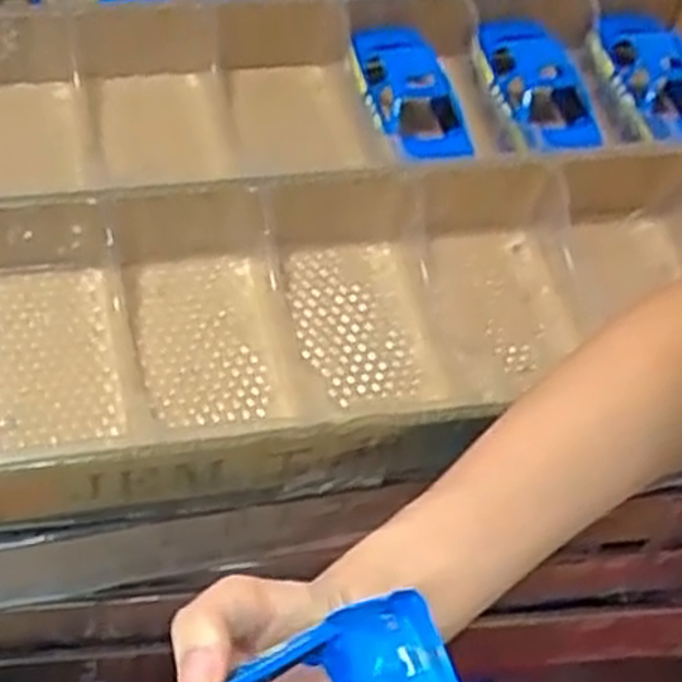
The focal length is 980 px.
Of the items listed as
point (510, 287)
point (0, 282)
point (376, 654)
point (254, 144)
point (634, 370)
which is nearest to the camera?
point (376, 654)

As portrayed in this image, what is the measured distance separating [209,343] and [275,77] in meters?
0.217

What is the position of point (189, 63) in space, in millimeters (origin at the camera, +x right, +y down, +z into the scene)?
(-95, -169, 617)

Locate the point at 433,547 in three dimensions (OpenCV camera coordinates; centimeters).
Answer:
(3.4, 7.6, 35.8)

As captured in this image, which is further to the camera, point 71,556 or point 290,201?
point 290,201

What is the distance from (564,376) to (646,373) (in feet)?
0.104

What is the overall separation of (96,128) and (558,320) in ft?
0.945

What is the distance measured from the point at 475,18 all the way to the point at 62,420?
1.241 ft

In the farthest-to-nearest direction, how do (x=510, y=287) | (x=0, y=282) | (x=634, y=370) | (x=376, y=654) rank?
1. (x=510, y=287)
2. (x=0, y=282)
3. (x=634, y=370)
4. (x=376, y=654)

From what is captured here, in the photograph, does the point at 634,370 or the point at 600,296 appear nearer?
the point at 634,370

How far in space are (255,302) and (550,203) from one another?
0.570 ft

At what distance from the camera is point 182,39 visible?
0.599 metres

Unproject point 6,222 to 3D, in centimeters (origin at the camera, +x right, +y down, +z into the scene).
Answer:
(-16.6, -5.9, 47.6)

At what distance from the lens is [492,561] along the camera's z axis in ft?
1.206

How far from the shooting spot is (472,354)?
532 mm

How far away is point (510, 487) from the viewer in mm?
385

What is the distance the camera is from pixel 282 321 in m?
0.520

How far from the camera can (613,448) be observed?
0.402 m

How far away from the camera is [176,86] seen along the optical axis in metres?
0.617

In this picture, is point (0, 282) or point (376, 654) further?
point (0, 282)

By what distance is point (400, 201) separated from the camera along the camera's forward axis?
0.541 metres

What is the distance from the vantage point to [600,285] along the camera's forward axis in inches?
23.52

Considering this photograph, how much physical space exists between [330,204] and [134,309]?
0.382 ft
